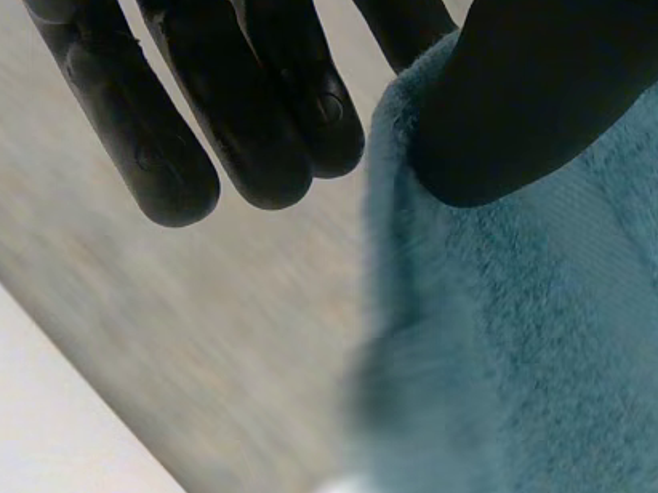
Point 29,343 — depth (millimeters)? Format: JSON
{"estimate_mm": 659}
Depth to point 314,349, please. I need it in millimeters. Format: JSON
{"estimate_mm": 723}
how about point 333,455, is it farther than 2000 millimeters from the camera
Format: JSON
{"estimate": false}
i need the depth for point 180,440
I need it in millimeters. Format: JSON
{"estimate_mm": 723}
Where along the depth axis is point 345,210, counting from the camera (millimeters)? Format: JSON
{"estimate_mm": 710}
